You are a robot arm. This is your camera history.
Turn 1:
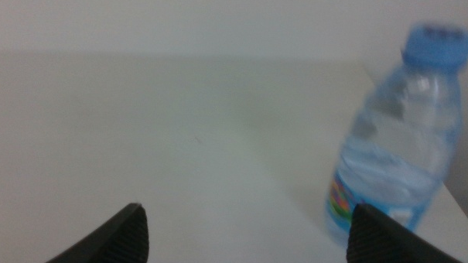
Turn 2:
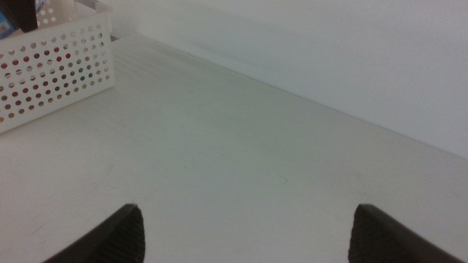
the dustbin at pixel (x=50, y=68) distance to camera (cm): 56.3
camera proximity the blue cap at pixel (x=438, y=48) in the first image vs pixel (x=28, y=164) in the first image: blue cap at pixel (x=438, y=48) in the first image
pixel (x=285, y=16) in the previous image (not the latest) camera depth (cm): 51.5
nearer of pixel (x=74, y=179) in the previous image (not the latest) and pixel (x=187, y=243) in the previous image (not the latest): pixel (x=187, y=243) in the previous image (not the latest)
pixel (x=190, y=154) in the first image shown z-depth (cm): 34.9
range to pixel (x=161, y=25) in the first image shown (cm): 51.9
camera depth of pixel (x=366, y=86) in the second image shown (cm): 58.8
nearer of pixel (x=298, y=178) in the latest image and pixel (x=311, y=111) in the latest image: pixel (x=298, y=178) in the latest image
